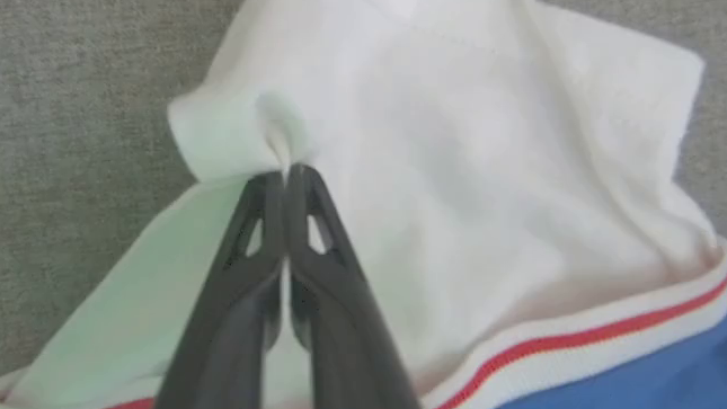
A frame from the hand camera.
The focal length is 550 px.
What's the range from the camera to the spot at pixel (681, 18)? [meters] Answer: 0.13 meters
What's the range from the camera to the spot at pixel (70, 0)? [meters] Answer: 0.09 meters
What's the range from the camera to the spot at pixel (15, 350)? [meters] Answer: 0.10 meters
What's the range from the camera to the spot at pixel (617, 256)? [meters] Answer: 0.15 meters
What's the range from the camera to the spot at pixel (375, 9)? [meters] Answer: 0.11 meters
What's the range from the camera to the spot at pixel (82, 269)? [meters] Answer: 0.10 meters
